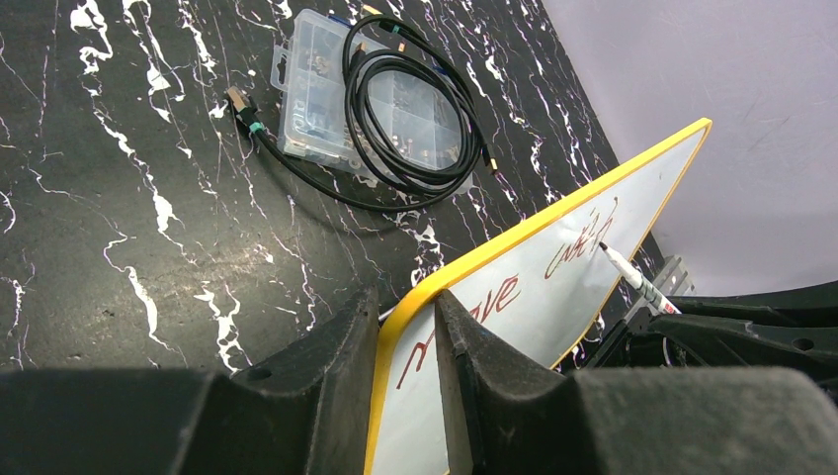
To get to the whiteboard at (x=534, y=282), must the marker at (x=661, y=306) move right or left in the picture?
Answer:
left
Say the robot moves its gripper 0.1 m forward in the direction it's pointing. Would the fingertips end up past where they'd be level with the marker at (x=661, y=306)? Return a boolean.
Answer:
true
